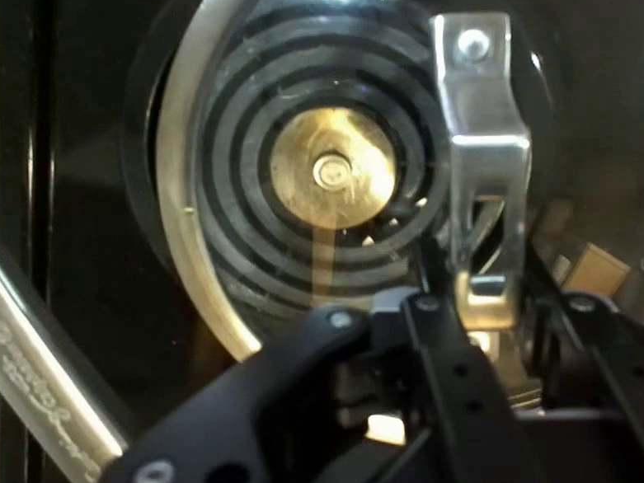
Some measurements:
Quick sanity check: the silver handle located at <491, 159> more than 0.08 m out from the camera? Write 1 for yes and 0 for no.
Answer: 1
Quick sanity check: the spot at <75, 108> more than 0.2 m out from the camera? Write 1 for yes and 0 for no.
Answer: 1
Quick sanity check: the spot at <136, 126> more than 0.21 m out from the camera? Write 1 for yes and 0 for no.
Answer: 1
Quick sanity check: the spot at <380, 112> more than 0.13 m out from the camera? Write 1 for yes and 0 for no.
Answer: 1
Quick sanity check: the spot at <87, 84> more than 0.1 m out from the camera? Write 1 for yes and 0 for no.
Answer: 1
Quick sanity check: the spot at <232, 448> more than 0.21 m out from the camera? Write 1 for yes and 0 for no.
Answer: 0
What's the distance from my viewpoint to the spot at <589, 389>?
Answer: 0.110 m
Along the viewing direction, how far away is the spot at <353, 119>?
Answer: 0.234 m
